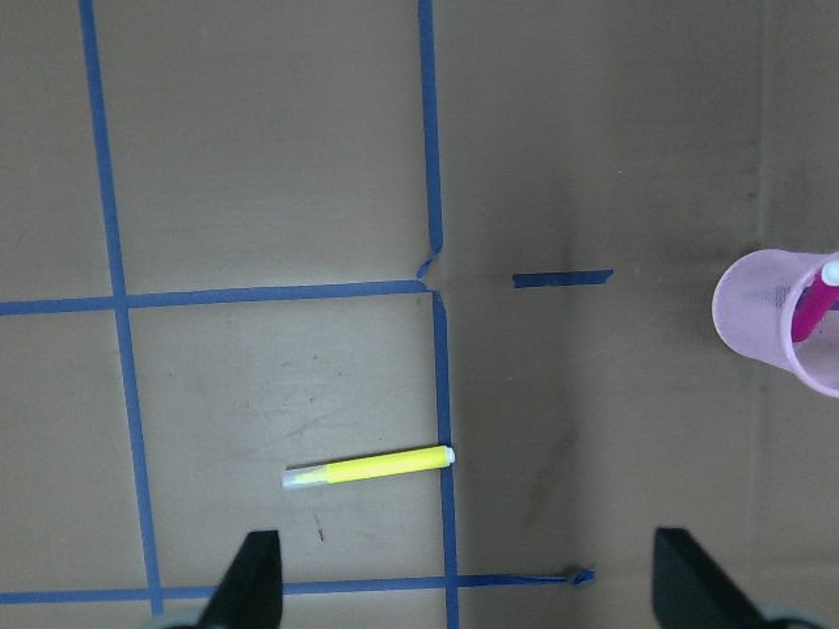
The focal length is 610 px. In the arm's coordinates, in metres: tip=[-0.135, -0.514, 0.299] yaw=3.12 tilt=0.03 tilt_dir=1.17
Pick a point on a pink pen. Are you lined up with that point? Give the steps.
Pink pen: at (808, 320)
Where the gripper would land: (444, 337)
Offset right in the picture ≈ 0.233 m
Offset up in the picture ≈ 0.022 m
Picture right, in the arm's axes = (cos(yaw), sin(yaw)) = (cos(3.12), sin(3.12)) = (-1.000, 0.022)
Picture up, in the arm's axes = (-sin(yaw), cos(yaw)) = (-0.022, -1.000)
Move = offset right × picture right + offset up × picture up = 0.233 × (-1.000, 0.022) + 0.022 × (-0.022, -1.000) = (-0.233, -0.017) m
Target = tip + move = (-0.135, -0.514) + (-0.233, -0.017) = (-0.368, -0.531) m
Distance to move = √((-0.233)² + (-0.017)²) = 0.234 m
Lined up (within 0.02 m)? 0.234 ≥ 0.02, so no
